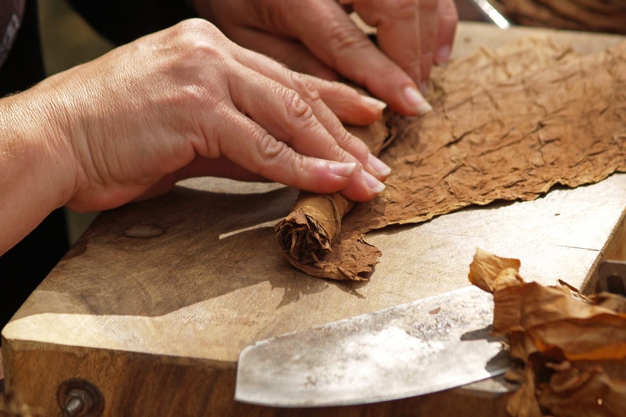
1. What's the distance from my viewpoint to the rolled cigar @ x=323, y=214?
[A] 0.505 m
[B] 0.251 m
A
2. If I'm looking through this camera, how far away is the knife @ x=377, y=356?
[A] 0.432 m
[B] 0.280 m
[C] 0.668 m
A
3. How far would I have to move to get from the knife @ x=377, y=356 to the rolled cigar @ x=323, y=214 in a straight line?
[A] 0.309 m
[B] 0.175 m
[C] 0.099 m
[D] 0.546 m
C
